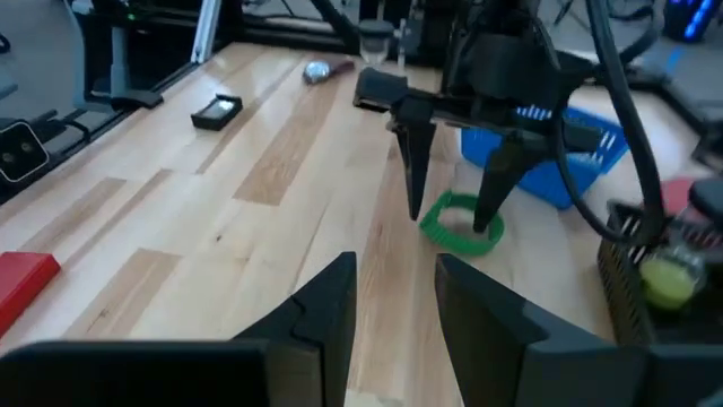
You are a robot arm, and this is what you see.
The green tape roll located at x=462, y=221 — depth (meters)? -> 0.339 m.
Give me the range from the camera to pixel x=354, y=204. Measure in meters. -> It's 0.347 m away.
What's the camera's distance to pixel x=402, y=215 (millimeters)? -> That's 341 mm.
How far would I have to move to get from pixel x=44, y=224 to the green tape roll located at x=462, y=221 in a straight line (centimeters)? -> That's roughly 36.1 cm.
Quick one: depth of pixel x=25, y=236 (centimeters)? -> I'd estimate 29.4 cm.
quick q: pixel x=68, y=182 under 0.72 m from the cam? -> Yes.
